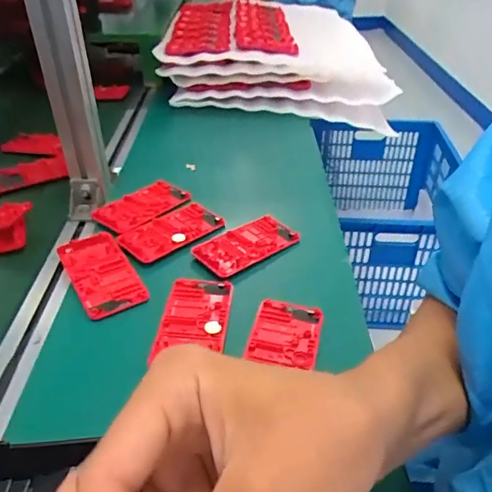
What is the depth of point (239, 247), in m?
0.54
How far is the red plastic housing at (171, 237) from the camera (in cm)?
56.2
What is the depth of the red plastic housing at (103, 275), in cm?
49.4
